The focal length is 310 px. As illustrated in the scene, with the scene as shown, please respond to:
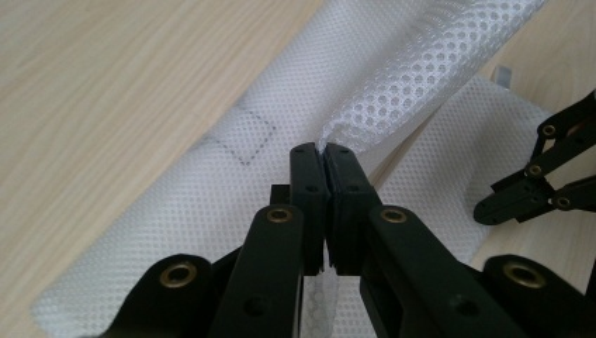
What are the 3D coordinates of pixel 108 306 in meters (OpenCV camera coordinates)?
(-0.108, 0.078, 0.173)

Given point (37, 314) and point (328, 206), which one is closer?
point (328, 206)

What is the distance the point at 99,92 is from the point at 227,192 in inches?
5.32

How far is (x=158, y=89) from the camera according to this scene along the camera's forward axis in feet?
0.778

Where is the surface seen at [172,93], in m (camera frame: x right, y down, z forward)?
(-0.098, -0.059, 0.236)

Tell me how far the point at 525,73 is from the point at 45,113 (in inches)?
14.95

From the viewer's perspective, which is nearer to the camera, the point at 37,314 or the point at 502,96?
the point at 37,314

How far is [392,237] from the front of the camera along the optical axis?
65 millimetres

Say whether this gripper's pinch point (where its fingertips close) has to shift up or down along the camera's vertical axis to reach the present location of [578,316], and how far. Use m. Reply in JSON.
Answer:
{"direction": "down", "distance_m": 0.022}

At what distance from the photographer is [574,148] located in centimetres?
14.9

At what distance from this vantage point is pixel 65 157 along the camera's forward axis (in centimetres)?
21.6

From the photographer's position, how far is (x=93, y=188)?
0.685ft

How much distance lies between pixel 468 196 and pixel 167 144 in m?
0.215

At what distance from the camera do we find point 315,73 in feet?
0.763

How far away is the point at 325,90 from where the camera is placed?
22.9 cm

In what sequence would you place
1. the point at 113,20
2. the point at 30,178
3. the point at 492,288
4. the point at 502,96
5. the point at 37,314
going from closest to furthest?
the point at 492,288 → the point at 37,314 → the point at 30,178 → the point at 502,96 → the point at 113,20

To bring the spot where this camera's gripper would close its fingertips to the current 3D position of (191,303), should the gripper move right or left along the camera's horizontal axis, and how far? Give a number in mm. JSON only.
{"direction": "left", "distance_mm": 29}

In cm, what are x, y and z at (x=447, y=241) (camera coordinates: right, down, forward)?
(9.7, 4.7, 19.7)

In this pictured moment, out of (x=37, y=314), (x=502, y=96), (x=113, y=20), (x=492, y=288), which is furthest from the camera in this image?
(x=113, y=20)

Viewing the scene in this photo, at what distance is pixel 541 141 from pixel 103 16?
0.337 m

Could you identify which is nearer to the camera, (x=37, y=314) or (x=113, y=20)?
(x=37, y=314)

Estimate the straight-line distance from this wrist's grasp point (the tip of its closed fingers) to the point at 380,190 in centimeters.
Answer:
10.6

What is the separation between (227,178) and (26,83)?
0.601 ft

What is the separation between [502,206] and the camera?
18.0 cm

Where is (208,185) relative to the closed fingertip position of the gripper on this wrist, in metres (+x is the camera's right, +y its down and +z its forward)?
(-0.070, 0.009, 0.093)

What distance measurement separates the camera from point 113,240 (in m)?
0.193

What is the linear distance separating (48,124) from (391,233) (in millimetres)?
265
